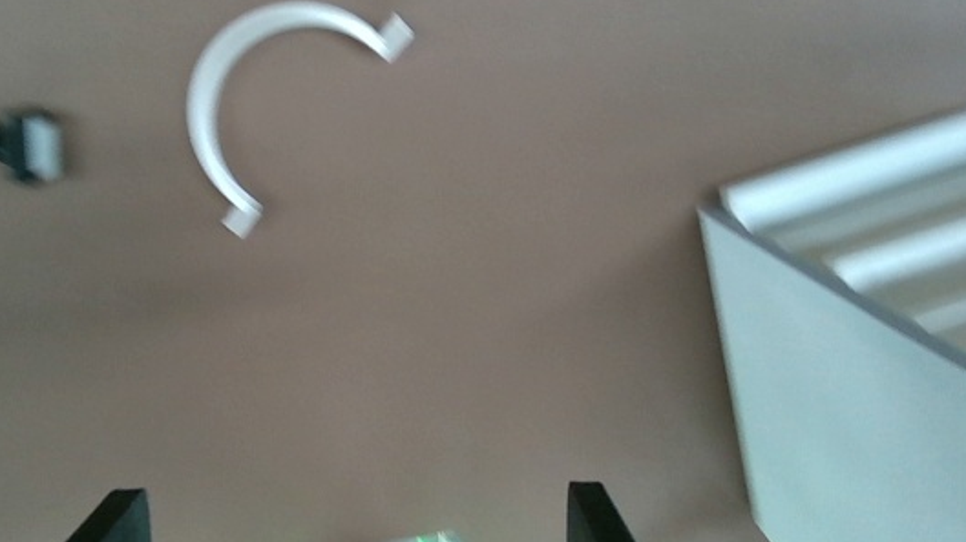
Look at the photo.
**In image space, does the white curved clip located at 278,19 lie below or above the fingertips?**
above

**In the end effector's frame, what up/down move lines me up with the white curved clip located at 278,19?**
0.183 metres up

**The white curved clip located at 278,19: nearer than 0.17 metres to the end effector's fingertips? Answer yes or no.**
no

